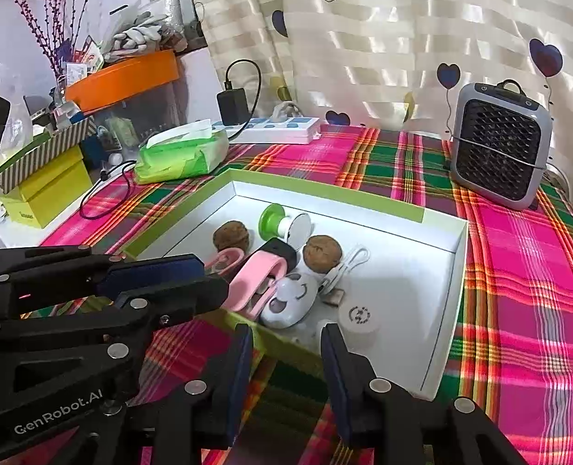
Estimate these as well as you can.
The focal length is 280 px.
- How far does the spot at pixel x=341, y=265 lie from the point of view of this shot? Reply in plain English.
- Estimated at 8.2 inches.
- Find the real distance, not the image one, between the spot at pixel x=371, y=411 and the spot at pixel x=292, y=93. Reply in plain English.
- Around 21.2 inches.
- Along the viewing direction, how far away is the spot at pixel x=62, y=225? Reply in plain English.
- 13.8 inches.
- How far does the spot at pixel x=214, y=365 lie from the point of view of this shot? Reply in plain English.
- 3.4 inches, roughly.
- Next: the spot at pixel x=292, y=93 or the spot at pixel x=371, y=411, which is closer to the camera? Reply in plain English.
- That would be the spot at pixel x=371, y=411.
